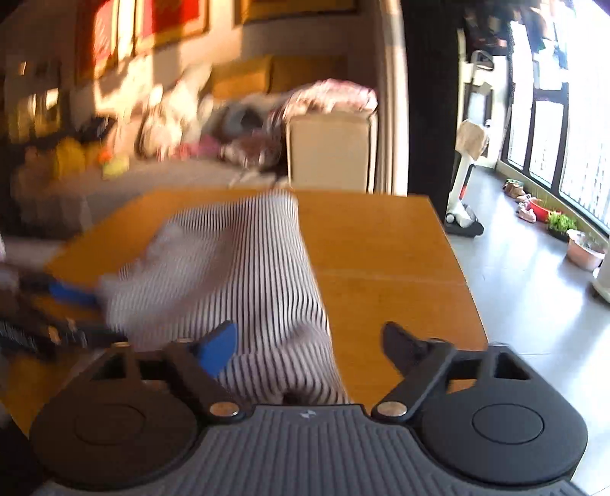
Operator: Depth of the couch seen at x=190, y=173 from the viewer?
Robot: About 98.5 centimetres.
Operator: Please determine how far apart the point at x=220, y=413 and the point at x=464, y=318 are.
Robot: About 23.4 centimetres.
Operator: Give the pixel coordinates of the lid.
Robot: Not in this picture.
